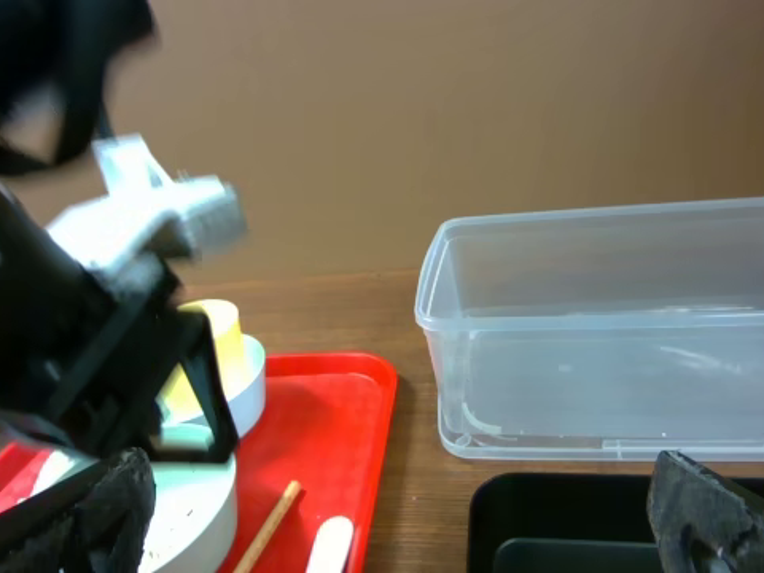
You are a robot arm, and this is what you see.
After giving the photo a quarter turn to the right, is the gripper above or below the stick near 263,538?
below
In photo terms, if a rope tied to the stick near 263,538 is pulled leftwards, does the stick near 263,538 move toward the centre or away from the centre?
away from the centre
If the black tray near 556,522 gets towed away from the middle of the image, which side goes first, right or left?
right
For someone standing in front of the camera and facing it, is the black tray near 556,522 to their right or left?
left
